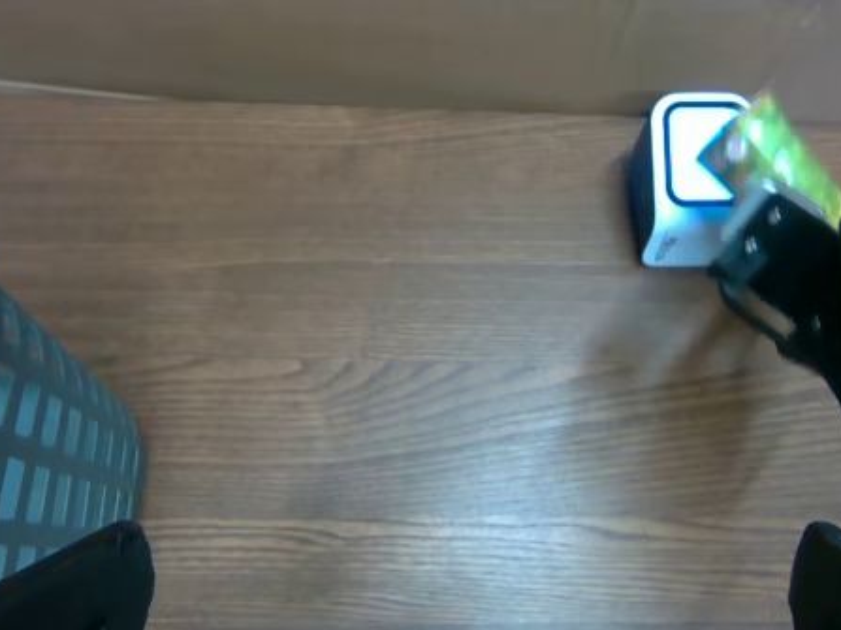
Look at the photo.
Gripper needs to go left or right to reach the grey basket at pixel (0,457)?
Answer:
Left.
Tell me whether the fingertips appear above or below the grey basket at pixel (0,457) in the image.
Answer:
Below.
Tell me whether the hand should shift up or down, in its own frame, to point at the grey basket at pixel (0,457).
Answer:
Down.
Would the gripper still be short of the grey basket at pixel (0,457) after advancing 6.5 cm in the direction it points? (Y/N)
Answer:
Y.
